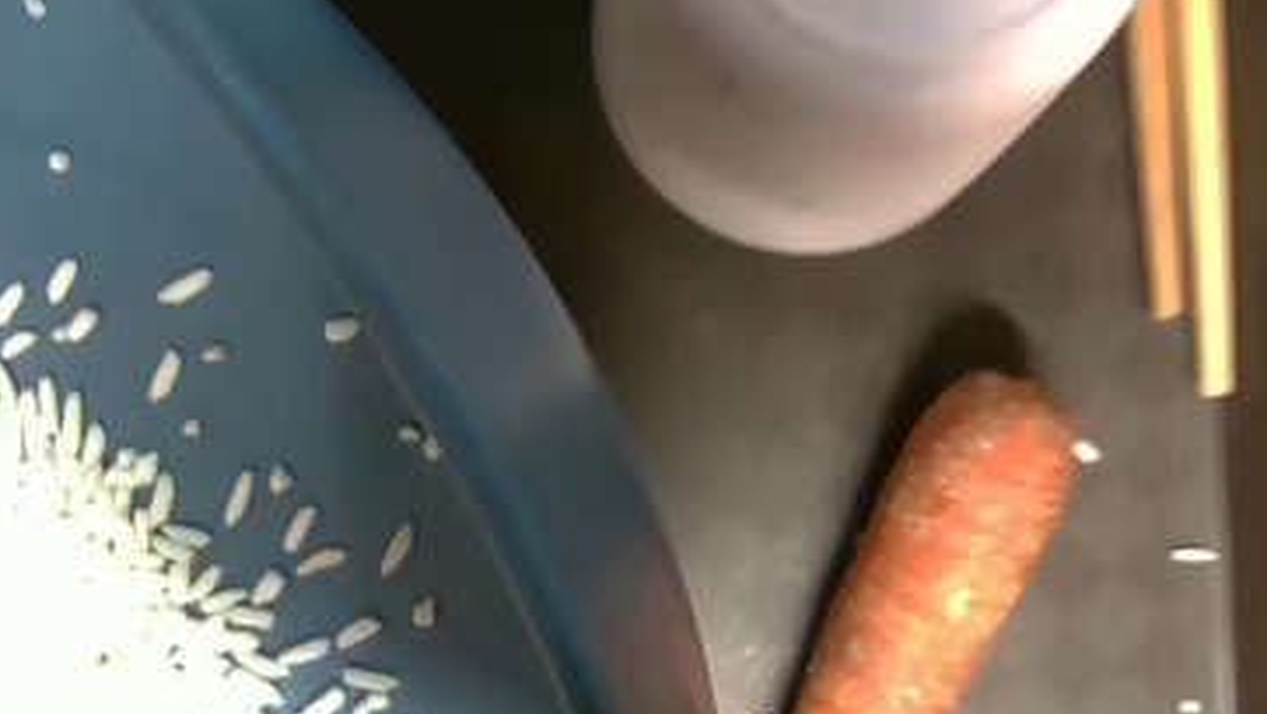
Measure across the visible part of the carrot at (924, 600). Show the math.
Actual size ≈ 2.4 cm
Edge pixels: (855, 564), (991, 636)
Size in the image = √((991 - 855)² + (636 - 564)²) = 154 px
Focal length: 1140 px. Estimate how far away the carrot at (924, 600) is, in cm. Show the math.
Distance from the camera = focal length × actual size / size in the image = 1140 × 2.4 / 154 = 17.8 cm
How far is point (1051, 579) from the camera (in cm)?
20.6
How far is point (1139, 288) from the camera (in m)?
0.202
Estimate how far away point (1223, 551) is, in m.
0.206
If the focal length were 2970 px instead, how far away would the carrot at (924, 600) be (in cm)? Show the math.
Distance from the camera = focal length × actual size / size in the image = 2970 × 2.4 / 154 = 46.3 cm
